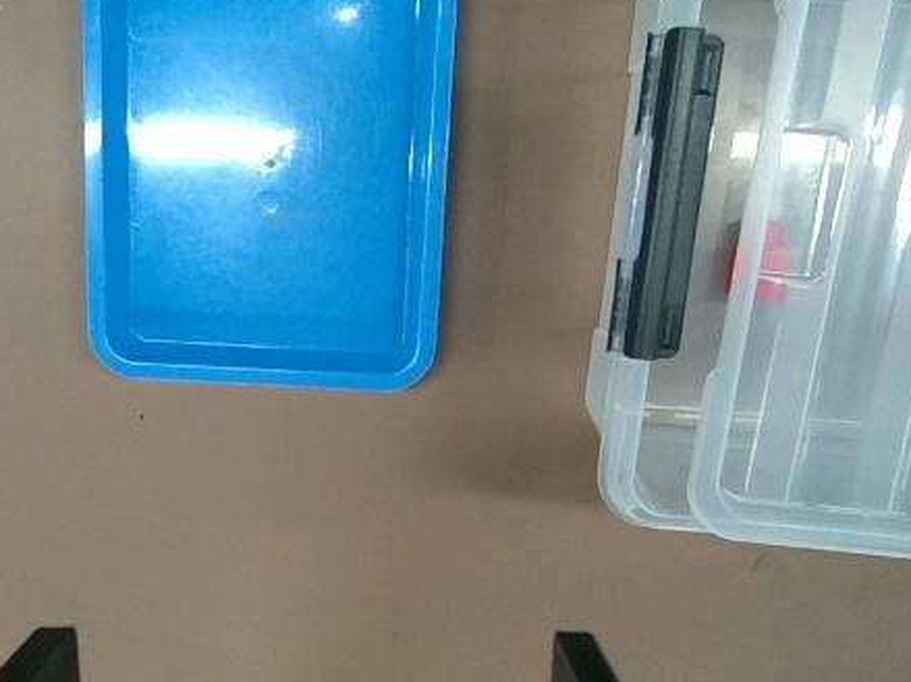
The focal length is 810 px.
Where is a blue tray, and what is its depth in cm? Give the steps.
Pixel: (268, 50)
Edges: (87, 142), (445, 156)
Apparent span = √((445 - 87)² + (156 - 142)²) = 358 px
Actual span ≈ 26.2 cm
Depth = focal length × actual span / apparent span = 810 × 26.2 / 358 = 59.3 cm
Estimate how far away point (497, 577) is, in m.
0.673
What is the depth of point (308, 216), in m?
0.616
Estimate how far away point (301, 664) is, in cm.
69.6
